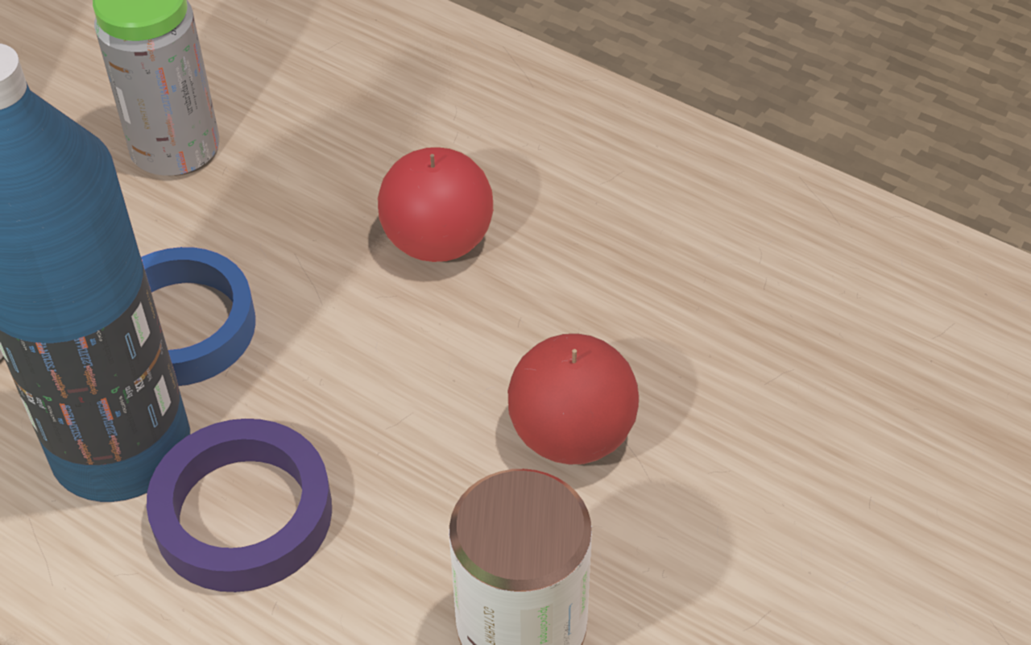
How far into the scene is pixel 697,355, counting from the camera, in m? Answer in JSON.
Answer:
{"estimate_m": 1.033}
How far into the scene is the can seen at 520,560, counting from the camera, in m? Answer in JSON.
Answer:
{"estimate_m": 0.812}
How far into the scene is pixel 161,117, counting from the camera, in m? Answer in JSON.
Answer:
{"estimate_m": 1.089}
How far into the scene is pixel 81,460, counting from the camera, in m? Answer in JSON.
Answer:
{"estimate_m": 0.933}
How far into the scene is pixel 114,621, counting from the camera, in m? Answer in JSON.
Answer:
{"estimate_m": 0.916}
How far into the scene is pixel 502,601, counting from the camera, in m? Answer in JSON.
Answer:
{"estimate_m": 0.816}
